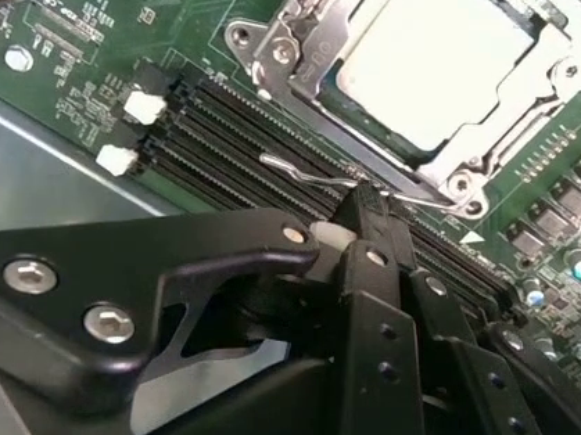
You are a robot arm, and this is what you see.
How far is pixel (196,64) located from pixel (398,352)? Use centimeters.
That's roughly 11.9 cm.
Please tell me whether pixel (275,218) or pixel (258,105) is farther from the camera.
I think pixel (258,105).
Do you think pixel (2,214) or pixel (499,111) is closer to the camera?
That's pixel (499,111).
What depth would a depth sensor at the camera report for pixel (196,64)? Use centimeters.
I'd say 17.2 cm.
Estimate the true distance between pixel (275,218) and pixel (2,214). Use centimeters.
About 12.3 cm.
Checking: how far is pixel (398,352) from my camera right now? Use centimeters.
The camera is 8.6 cm from pixel (398,352).
